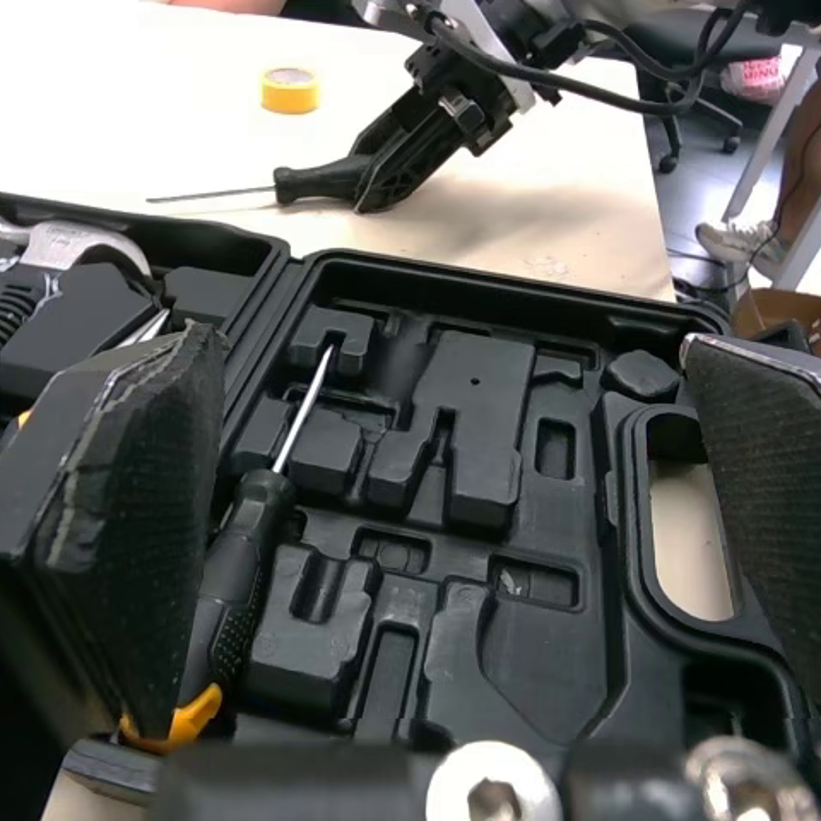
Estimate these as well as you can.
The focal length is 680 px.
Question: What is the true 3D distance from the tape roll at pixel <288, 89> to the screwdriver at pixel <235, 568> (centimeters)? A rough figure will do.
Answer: 40 centimetres

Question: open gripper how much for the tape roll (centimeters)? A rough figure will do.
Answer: 4 centimetres

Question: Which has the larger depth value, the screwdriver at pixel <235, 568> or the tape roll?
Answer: the tape roll

